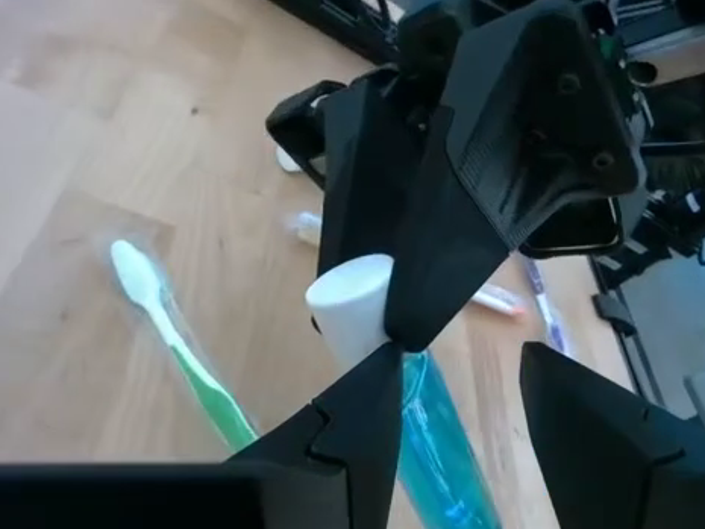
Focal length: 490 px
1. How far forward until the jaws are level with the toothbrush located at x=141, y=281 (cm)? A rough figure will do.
Approx. 9cm.
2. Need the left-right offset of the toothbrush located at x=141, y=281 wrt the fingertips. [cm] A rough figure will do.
Left by 12cm.
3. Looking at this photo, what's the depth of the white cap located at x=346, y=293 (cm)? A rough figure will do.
Approx. 11cm.
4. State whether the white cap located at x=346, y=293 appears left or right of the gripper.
Left.
